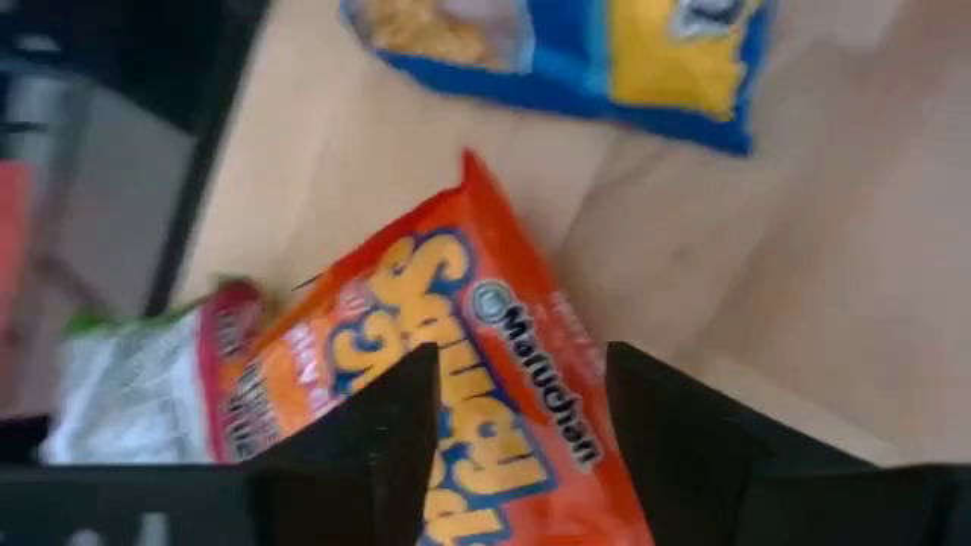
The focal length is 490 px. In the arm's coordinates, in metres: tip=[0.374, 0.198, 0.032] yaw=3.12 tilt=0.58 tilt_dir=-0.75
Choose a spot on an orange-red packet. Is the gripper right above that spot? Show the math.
Orange-red packet: pixel (501, 410)
Spot straight below the gripper: (529, 358)
Offset right in the picture ~ -0.007 m
Offset up in the picture ~ -0.012 m
Picture right, in the arm's axes = (cos(yaw), sin(yaw)) = (cos(3.12), sin(3.12)) = (-1.000, 0.022)
Picture up, in the arm's axes = (-sin(yaw), cos(yaw)) = (-0.022, -1.000)
Move = offset right * picture right + offset up * picture up = -0.007 * (-1.000, 0.022) + (-0.012) * (-0.022, -1.000) = (0.007, 0.012) m
Target = tip + move = (0.374, 0.198) + (0.007, 0.012) = (0.381, 0.210) m
Distance to move = sqrt(0.007**2 + 0.012**2) = 0.014 m
Lined up (within 0.02 m)? 0.014 < 0.02, so yes
